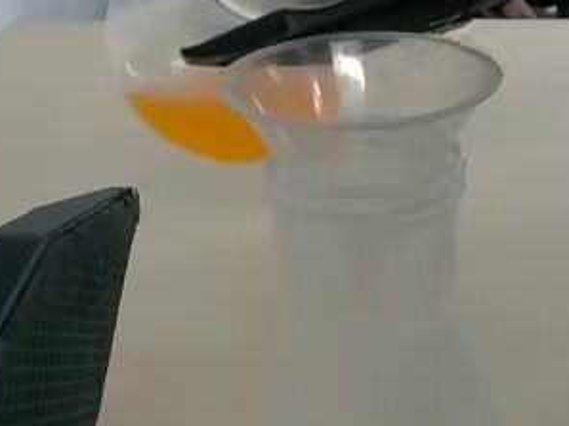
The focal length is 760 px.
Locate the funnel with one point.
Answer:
(367,92)

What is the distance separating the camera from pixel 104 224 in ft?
0.30

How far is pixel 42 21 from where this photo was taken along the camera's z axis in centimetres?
88.7

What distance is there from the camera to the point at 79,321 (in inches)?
3.21

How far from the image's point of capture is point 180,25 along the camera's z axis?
209 millimetres

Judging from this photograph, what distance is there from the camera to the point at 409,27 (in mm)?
194

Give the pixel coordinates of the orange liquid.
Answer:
(207, 121)

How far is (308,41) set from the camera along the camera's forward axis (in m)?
0.19

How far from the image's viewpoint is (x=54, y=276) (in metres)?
0.08
